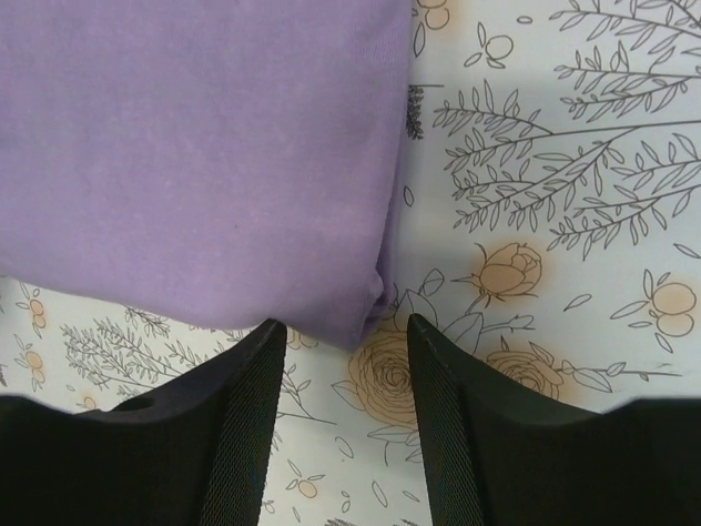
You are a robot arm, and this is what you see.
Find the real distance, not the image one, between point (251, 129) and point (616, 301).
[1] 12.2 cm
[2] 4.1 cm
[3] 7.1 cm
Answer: 1
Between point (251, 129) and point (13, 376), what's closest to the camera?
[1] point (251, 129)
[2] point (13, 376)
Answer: 1
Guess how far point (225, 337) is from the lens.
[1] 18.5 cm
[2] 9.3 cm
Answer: 1
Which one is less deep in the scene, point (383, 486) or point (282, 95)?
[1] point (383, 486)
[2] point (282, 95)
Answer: 2
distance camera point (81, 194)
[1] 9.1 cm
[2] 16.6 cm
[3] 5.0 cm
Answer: 2
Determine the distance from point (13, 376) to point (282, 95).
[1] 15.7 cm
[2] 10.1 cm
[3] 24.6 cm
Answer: 3
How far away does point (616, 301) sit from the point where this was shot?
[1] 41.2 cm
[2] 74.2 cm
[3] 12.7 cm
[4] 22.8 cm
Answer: 3
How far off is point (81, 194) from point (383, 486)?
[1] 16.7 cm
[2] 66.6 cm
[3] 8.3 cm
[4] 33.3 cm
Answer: 1
